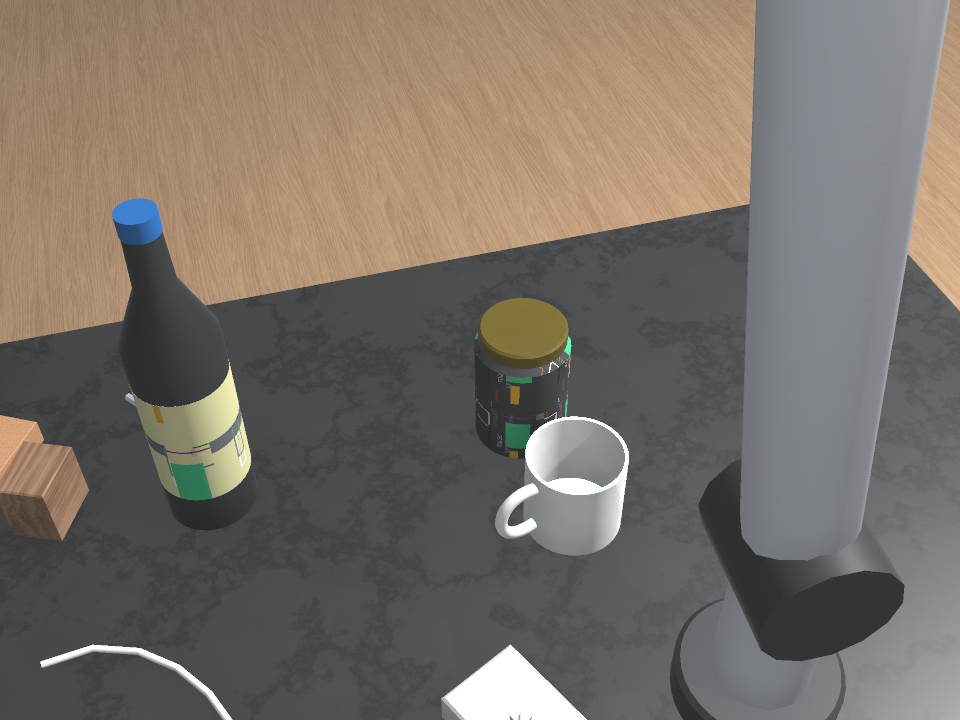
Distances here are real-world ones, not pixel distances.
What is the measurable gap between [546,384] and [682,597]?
0.202 metres

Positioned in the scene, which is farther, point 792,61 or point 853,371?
point 853,371

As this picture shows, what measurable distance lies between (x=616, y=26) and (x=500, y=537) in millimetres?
2548

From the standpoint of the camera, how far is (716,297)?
44.48 inches

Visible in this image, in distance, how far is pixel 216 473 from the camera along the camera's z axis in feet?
2.883

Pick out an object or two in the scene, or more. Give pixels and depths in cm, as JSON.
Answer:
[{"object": "jar", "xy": [519, 373], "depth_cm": 89.8}, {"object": "block", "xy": [42, 490], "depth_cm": 87.8}]

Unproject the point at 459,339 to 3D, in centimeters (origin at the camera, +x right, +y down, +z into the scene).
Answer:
(-2.0, -2.0, 108.7)

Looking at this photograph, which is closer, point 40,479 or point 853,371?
point 853,371

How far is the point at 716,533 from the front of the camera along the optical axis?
70.0 cm

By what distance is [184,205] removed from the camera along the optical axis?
8.419 ft

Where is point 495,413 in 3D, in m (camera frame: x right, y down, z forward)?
(0.013, 0.046, 0.937)

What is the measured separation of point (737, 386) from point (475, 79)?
2098mm

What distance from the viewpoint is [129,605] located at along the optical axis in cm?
86.9

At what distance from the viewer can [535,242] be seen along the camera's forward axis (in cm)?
245.6

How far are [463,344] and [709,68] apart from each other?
7.113 feet

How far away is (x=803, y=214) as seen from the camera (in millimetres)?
463

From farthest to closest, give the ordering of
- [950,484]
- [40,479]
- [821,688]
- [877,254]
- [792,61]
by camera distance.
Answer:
[950,484]
[40,479]
[821,688]
[877,254]
[792,61]

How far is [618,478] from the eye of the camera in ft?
2.811
